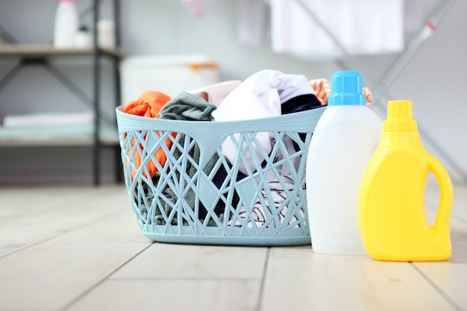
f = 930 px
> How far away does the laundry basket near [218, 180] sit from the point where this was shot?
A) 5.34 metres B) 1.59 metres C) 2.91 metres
B
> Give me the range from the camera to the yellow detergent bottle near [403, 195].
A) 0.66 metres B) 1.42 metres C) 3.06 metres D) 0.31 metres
B
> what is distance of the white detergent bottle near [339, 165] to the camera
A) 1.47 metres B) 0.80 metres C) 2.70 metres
A
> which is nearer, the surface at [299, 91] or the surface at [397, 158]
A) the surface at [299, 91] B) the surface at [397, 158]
B
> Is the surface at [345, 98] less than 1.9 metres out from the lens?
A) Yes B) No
A
